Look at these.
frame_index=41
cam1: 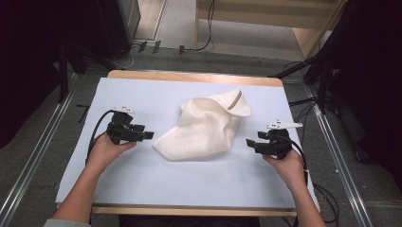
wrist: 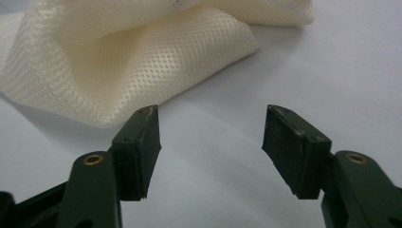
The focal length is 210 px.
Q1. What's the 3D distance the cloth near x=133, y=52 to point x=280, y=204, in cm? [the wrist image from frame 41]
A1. Around 16.7 cm

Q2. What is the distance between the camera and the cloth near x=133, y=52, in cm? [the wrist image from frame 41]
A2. Around 18.2 cm

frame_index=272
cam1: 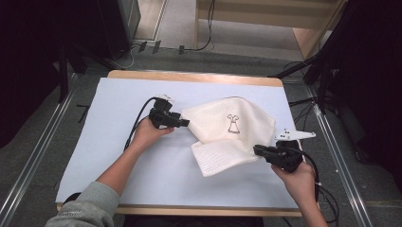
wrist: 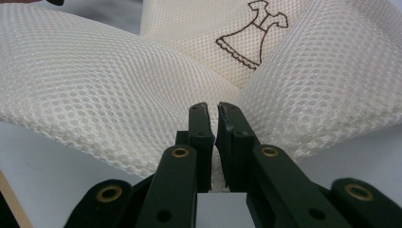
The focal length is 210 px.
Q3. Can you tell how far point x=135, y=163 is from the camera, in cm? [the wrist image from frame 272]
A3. Around 9.5 cm

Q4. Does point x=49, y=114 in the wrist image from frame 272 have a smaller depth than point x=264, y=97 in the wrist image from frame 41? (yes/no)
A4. Yes

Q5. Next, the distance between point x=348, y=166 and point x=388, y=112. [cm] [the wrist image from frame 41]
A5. Around 13.7 cm

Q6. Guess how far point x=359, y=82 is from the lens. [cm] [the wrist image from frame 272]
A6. Around 10.6 cm

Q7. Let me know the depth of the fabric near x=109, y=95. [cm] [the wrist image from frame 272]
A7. Around 10.4 cm

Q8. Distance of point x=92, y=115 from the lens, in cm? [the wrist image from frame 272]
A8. Around 9.6 cm

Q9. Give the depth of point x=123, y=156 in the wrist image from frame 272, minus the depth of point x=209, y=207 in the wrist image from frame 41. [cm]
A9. -4.6 cm

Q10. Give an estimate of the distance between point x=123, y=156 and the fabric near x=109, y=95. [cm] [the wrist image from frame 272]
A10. Around 3.2 cm

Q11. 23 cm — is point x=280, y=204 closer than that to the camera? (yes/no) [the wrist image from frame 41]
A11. Yes

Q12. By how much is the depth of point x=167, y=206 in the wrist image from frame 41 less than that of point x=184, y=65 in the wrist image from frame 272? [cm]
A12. 3.3 cm

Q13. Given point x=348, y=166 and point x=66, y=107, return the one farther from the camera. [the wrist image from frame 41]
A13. Point x=66, y=107

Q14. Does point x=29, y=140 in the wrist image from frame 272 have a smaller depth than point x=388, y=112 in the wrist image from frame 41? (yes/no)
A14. No

